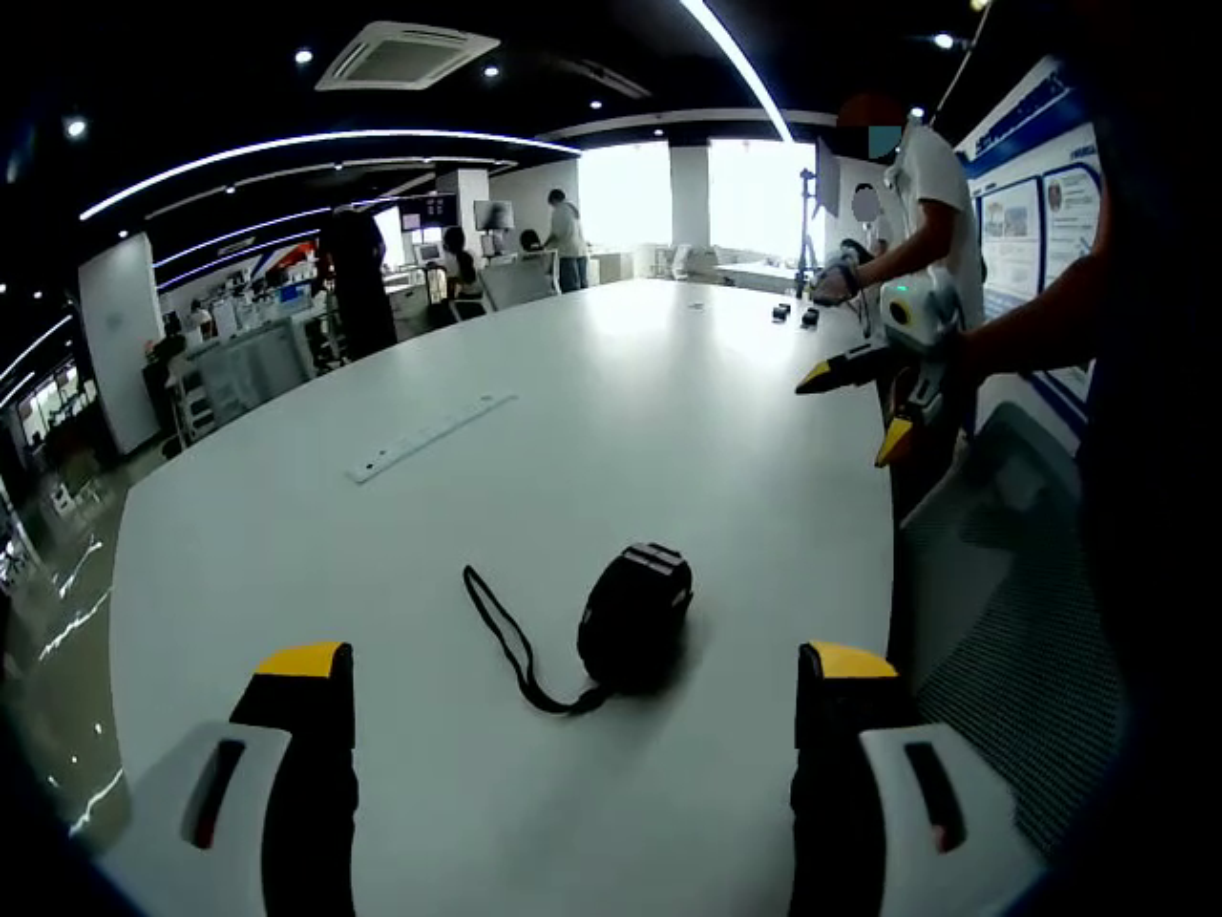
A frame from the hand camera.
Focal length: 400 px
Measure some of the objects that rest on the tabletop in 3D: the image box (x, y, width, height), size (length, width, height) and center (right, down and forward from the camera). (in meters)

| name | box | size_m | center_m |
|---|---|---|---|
| black tape measure | [462, 543, 231, 171] | [0.127, 0.054, 0.082] | [-0.013, 0.107, 0.223] |

